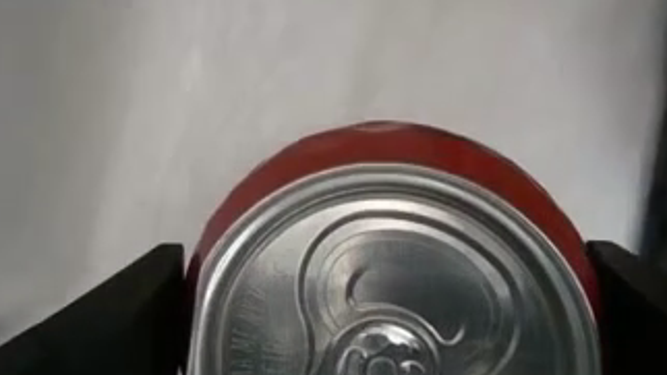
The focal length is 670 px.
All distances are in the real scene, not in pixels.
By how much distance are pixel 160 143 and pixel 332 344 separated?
18.8cm

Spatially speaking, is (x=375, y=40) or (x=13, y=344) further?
(x=375, y=40)

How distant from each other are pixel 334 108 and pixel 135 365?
19.9cm

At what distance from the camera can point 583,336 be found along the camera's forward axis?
0.284 ft

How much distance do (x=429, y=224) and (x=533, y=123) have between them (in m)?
0.206

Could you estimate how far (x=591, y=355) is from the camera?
3.42 inches

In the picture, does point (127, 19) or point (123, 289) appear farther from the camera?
point (127, 19)

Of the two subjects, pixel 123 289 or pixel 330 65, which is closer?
pixel 123 289

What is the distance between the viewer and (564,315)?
0.087 metres

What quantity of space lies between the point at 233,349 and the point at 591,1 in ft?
0.812

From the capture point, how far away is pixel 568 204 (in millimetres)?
282

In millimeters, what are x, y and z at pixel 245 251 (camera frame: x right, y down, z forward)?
(-12, 9, 91)

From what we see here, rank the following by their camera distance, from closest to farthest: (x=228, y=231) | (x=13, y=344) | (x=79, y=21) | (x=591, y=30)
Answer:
1. (x=13, y=344)
2. (x=228, y=231)
3. (x=79, y=21)
4. (x=591, y=30)

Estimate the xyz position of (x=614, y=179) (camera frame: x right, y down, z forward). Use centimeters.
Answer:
(11.7, -0.4, 28.4)

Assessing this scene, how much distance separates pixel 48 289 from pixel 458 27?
0.636 ft

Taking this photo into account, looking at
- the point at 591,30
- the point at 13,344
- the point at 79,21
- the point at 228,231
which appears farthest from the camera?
the point at 591,30

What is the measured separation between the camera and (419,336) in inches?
3.52

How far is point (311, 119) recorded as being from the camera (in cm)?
26.8

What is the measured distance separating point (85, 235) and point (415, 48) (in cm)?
15.1

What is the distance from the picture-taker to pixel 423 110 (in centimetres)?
27.4

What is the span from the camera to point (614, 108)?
28.4 centimetres

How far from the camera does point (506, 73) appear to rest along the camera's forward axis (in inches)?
10.94

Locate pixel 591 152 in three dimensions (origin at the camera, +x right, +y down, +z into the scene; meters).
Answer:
(0.107, -0.015, 0.283)
